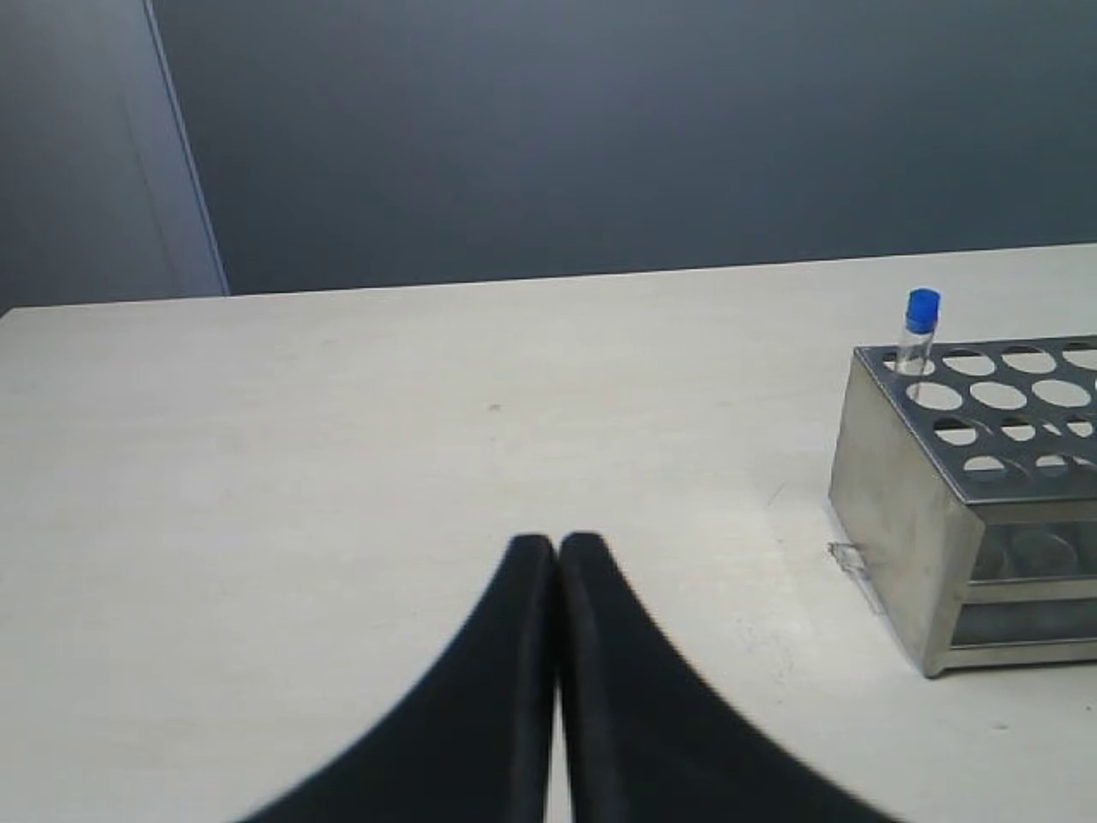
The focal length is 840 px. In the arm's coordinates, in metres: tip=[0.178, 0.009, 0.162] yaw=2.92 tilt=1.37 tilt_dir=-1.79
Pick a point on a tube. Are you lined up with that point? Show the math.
Tube: at (919, 316)
Going straight down, the gripper lands: below the picture
Error right in the picture: about 0.161 m
Error up in the picture: about 0.243 m
Picture right, in the arm's axes = (cos(yaw), sin(yaw)) = (cos(2.92), sin(2.92)) = (-0.976, 0.220)
Picture up, in the arm's axes = (-sin(yaw), cos(yaw)) = (-0.220, -0.976)
Move = error right * picture right + error up * picture up = 0.161 * (-0.976, 0.220) + 0.243 * (-0.220, -0.976) = (-0.211, -0.202) m
Goal = tip + move = (0.178, 0.009) + (-0.211, -0.202) = (-0.033, -0.193) m
Distance to move = sqrt((-0.211)^2 + (-0.202)^2) = 0.292 m
Lined up (within 0.02 m)? 0.292 >= 0.02, so no
